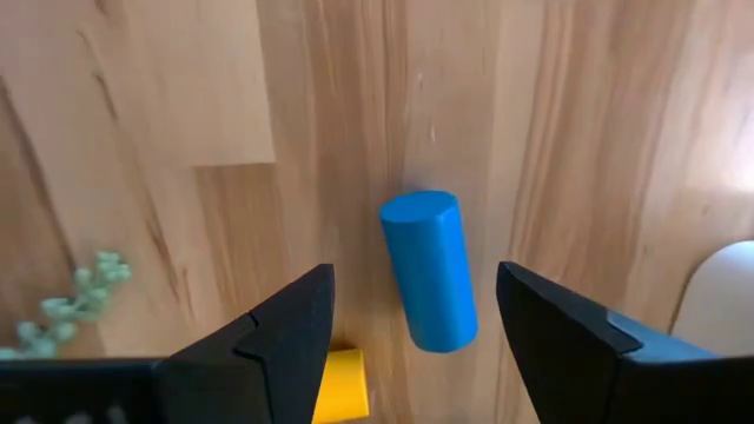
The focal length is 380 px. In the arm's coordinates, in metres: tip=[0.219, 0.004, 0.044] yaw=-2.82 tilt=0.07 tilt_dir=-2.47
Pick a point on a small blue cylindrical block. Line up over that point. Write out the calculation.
Small blue cylindrical block: pixel (429, 271)
Where the gripper would land: (407, 235)
Offset right in the picture ≈ 0.009 m
Offset up in the picture ≈ -0.015 m
Picture right, in the arm's axes = (cos(yaw), sin(yaw)) = (cos(-2.82), sin(-2.82)) = (-0.949, -0.316)
Picture up, in the arm's axes = (-sin(yaw), cos(yaw)) = (0.316, -0.949)
Move = offset right * picture right + offset up * picture up = 0.009 * (-0.949, -0.316) + (-0.015) * (0.316, -0.949) = (-0.013, 0.011) m
Target = tip + move = (0.219, 0.004) + (-0.013, 0.011) = (0.206, 0.015) m
Distance to move = sqrt((-0.013)^2 + 0.011^2) = 0.017 m
Lined up already (within 0.02 m)? 0.017 < 0.02, so yes
